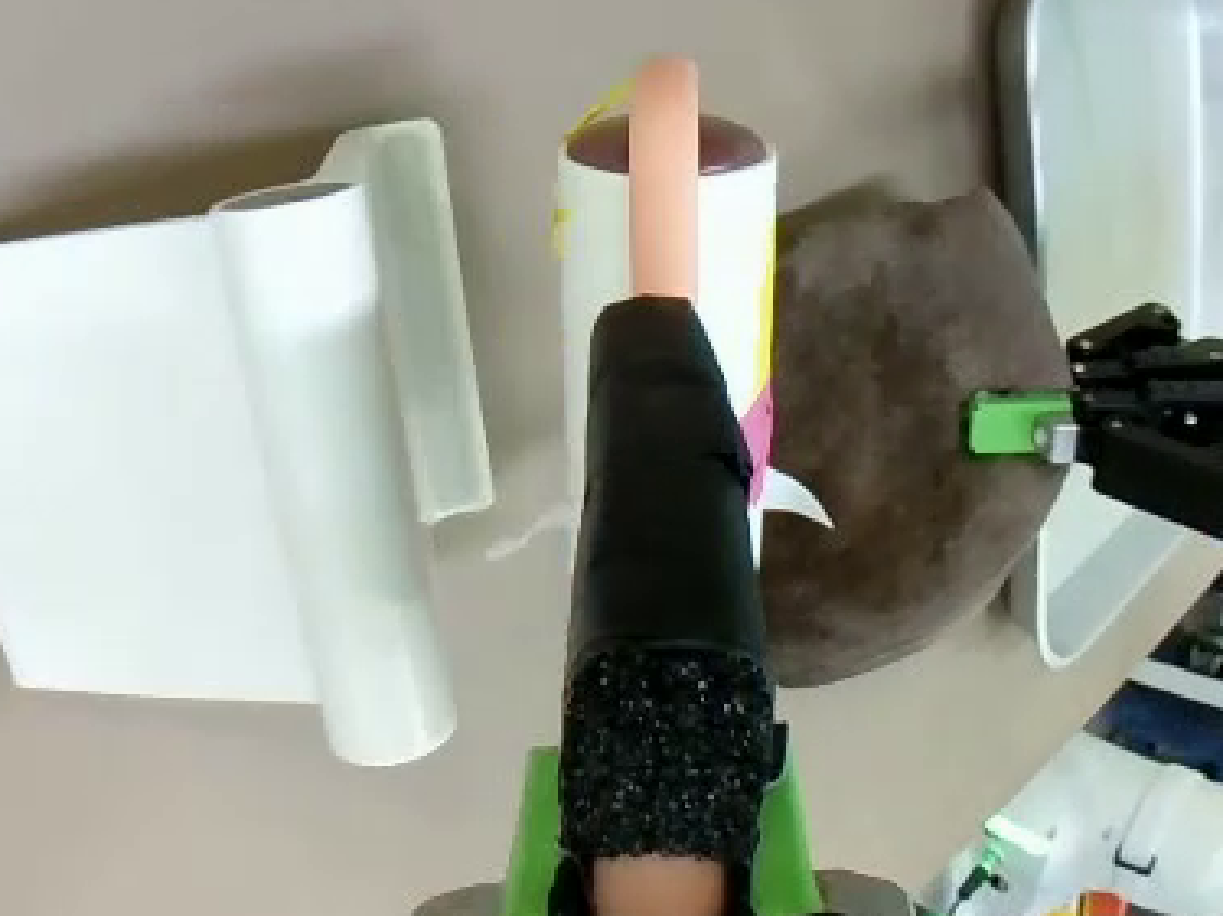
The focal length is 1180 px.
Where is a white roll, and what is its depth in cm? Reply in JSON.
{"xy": [291, 246], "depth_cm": 18.4}
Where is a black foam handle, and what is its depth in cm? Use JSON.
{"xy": [663, 565], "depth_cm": 11.8}
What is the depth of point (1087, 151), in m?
0.55
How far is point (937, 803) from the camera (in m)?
0.58
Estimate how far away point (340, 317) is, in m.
0.19
